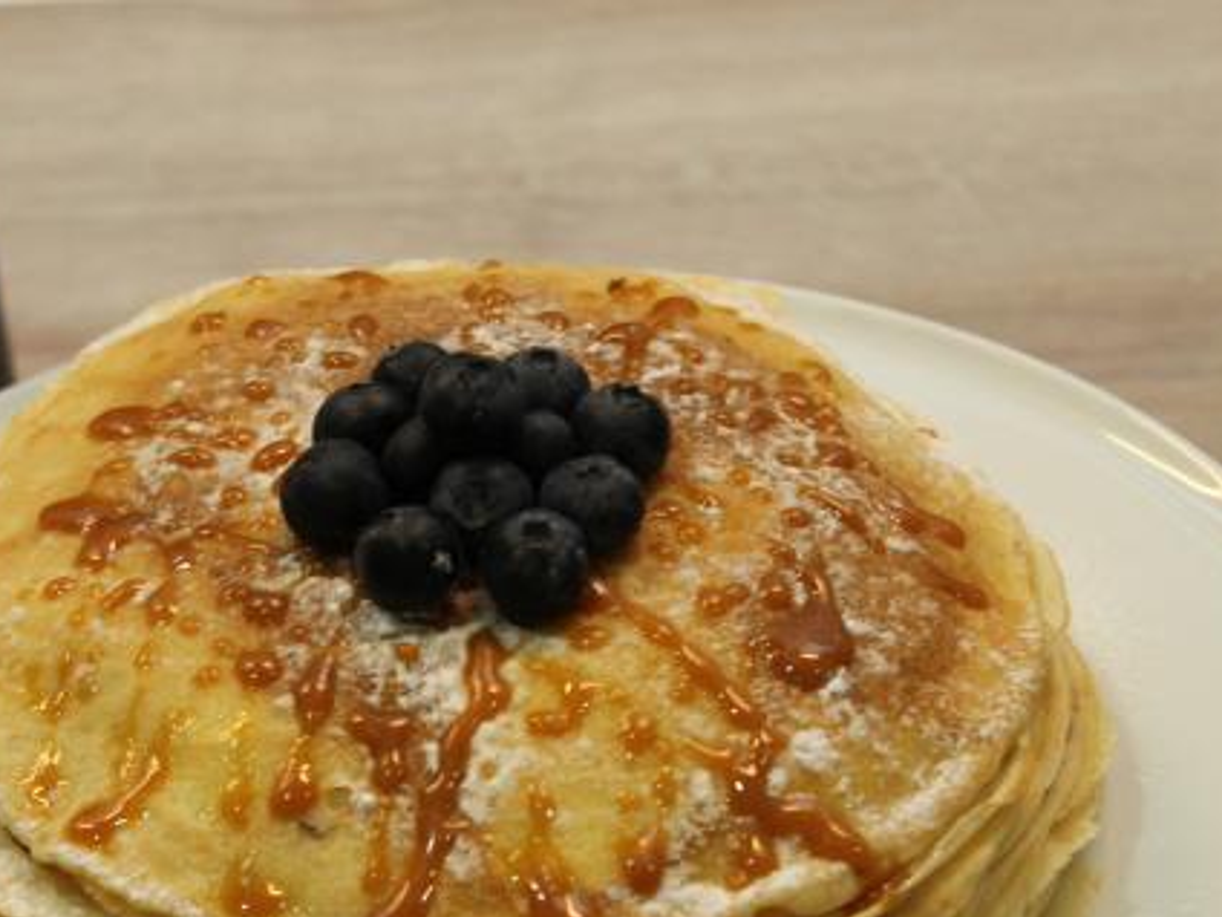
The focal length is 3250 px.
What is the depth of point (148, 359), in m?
0.533
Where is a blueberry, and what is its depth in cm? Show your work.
Position in the image: (534, 566)
Opposite edges: (528, 624), (543, 508)
Size in the image = √((543 - 528)² + (624 - 508)²) = 117 px
Physical size ≈ 1.6 cm
Distance from the camera = focal length × physical size / size in the image = 3250 × 1.6 / 117 = 44.4 cm
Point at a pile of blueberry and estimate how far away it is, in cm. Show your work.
Position in the image: (476, 477)
Opposite edges: (281, 491), (661, 462)
Size in the image = √((661 - 281)² + (491 - 462)²) = 381 px
Physical size ≈ 5.5 cm
Distance from the camera = focal length × physical size / size in the image = 3250 × 5.5 / 381 = 46.9 cm
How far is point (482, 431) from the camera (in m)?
0.468
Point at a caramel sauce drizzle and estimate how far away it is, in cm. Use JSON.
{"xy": [433, 814], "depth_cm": 44.2}
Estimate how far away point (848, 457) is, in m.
0.493
